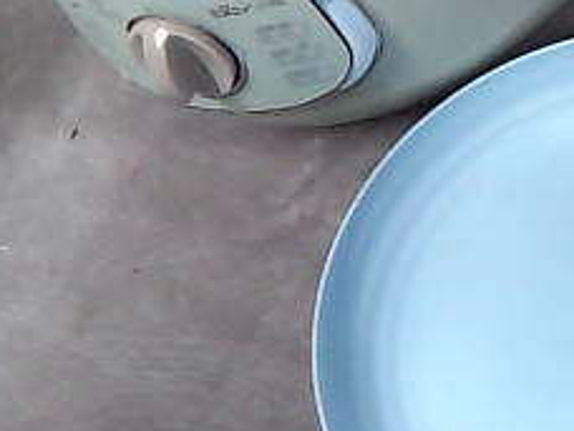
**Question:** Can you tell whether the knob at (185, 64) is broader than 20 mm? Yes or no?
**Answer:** yes

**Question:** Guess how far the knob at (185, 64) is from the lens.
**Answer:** The z-distance from the camera to the knob at (185, 64) is 382 mm.

